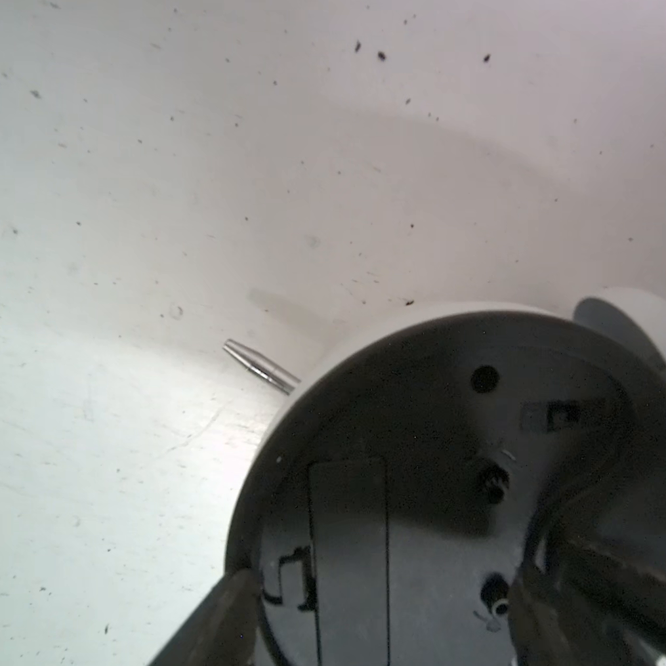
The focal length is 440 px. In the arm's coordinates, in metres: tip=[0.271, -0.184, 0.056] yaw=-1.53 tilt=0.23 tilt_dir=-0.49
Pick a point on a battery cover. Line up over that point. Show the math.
Battery cover: at (350, 561)
Spot straight below the gripper: (382, 572)
Offset right in the picture ≈ -0.007 m
Offset up in the picture ≈ 0.003 m
Picture right, in the arm's axes = (cos(yaw), sin(yaw)) = (cos(-1.53), sin(-1.53)) = (0.041, -0.999)
Picture up, in the arm's axes = (-sin(yaw), cos(yaw)) = (0.999, 0.041)
Move = offset right · picture right + offset up · picture up = -0.007 · (0.041, -0.999) + 0.003 · (0.999, 0.041) = (0.003, 0.007) m
Target = tip + move = (0.271, -0.184) + (0.003, 0.007) = (0.274, -0.177) m
Length of the move = √(0.003² + 0.007²) = 0.008 m
Lined up to begin with (within 0.02 m)? 0.008 < 0.02, so yes
